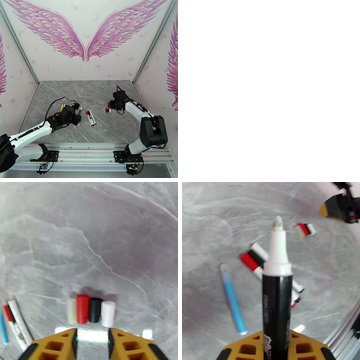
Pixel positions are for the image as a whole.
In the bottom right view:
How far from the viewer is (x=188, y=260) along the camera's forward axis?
20.5cm

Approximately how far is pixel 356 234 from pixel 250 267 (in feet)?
1.851

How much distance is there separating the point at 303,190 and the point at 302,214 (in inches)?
7.44

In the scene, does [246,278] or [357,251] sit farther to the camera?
[357,251]

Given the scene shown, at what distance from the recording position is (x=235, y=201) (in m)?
0.289

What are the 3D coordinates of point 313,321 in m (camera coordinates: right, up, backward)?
(0.098, -0.116, -0.255)

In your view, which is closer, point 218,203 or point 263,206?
point 218,203

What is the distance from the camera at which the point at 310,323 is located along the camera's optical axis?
0.251 meters

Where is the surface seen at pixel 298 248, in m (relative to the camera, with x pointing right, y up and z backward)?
(0.069, 0.058, -0.305)

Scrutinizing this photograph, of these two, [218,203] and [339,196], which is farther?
[218,203]

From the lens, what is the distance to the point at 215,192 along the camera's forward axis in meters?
0.278

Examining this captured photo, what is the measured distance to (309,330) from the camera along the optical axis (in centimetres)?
24.4

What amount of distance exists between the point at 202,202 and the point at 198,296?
0.247 m

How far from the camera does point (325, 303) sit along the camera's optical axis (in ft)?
0.924

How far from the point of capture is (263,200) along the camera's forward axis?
0.324m

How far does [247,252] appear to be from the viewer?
25.4 cm

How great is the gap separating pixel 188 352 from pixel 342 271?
18.24 inches
